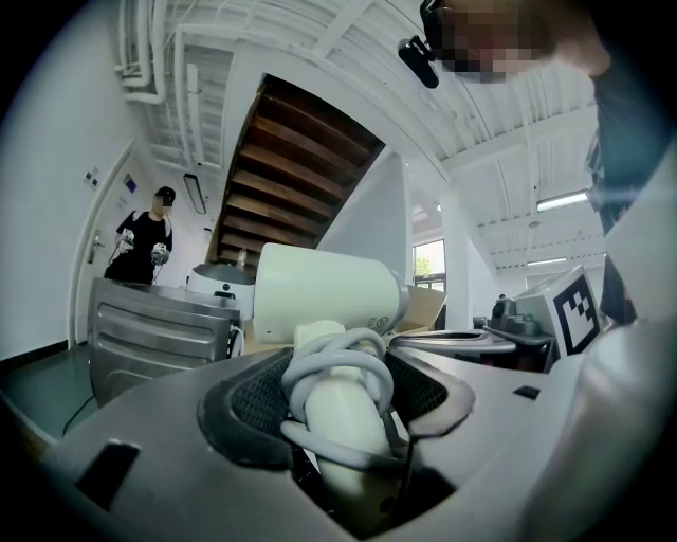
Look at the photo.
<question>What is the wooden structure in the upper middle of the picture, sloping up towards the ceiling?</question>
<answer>It is a staircase, seen from below.</answer>
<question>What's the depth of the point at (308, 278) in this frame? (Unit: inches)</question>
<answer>3.8 inches.</answer>
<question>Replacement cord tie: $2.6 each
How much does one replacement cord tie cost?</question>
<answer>One replacement cord tie costs $2.6.</answer>
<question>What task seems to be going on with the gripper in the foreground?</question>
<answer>Gripping or handling a hair dryer</answer>
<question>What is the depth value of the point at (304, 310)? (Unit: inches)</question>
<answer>3.6 inches.</answer>
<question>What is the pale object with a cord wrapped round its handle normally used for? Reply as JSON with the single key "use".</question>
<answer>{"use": "drying hair"}</answer>
